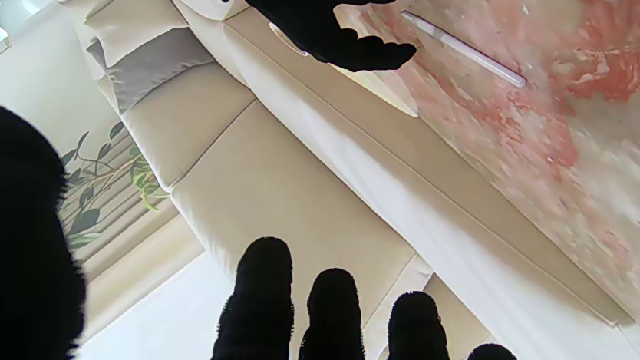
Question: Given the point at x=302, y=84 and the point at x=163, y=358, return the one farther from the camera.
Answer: The point at x=302, y=84.

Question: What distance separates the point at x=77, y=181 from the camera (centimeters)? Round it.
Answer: ~73 cm.

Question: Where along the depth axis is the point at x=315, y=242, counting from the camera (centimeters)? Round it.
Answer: ~57 cm.

